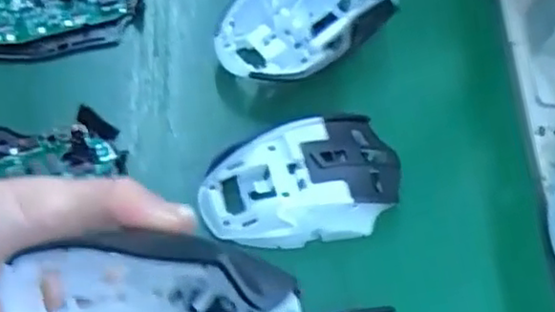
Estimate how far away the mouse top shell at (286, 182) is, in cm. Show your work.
Opposite edges: (196, 201), (400, 166)
Real span ≈ 11.5 cm
Apparent span = √((400 - 196)² + (201 - 166)²) = 207 px
Focal length ≈ 670 px
Depth = focal length × real span / apparent span = 670 × 11.5 / 207 = 37.2 cm
